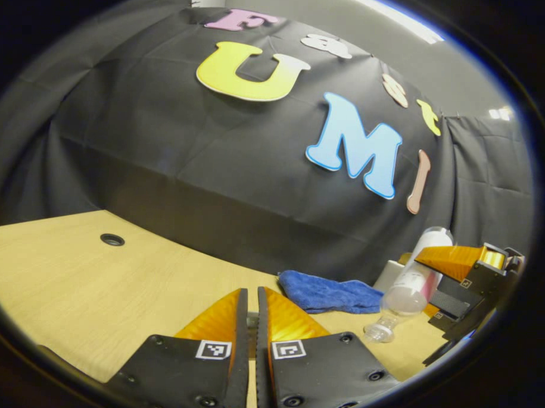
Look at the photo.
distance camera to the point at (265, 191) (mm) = 519
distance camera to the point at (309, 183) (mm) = 547
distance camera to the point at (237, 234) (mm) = 509
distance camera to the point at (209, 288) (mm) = 321
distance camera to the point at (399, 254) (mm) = 648
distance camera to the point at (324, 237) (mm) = 563
